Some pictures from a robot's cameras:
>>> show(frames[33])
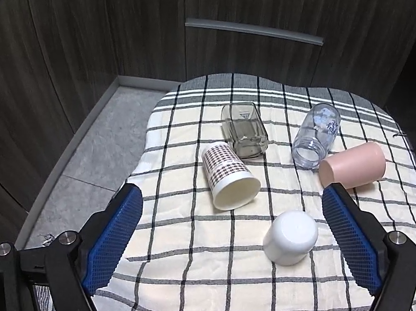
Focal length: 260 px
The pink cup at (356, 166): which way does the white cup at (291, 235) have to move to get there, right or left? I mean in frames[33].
right

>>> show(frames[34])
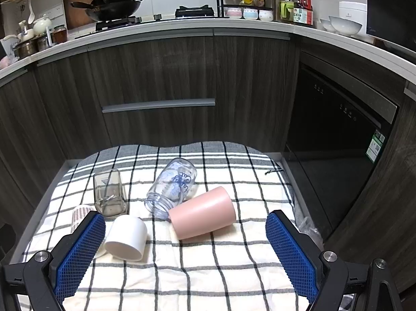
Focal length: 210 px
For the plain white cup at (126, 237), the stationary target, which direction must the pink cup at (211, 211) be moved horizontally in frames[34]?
left

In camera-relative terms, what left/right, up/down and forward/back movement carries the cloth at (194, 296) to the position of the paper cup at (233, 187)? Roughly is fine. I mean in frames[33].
right 52 mm, then up 138 mm, then forward 76 mm

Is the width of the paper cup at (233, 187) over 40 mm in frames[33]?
yes

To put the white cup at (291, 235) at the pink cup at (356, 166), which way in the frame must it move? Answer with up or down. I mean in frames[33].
up

